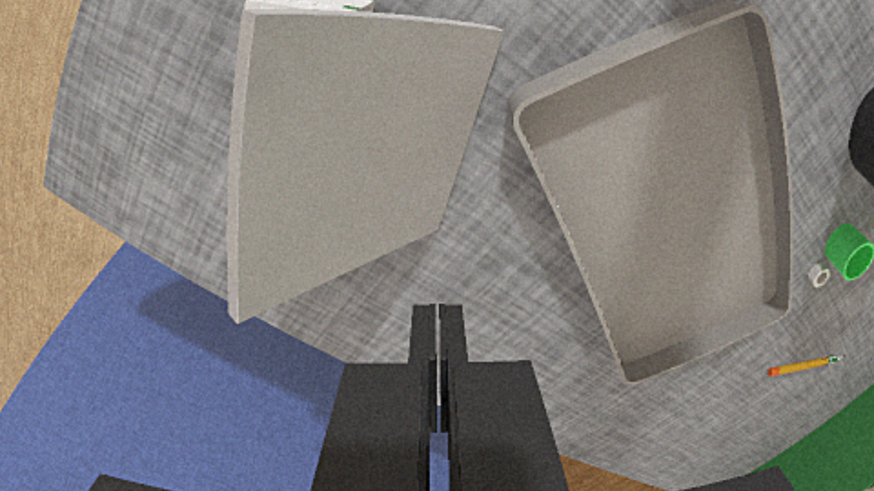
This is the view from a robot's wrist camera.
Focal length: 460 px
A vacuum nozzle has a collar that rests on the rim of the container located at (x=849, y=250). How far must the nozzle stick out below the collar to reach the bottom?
2.4 cm

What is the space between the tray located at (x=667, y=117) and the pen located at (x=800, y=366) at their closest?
11.4 cm

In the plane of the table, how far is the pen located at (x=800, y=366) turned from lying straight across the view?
3°

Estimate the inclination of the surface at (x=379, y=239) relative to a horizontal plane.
52°

